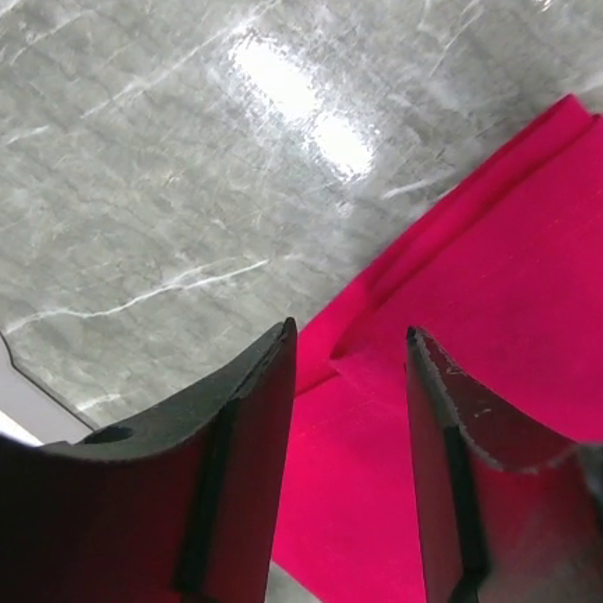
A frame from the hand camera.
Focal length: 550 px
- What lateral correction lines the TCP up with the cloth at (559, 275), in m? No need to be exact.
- 0.06 m right
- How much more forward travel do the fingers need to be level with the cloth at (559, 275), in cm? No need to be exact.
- 3 cm
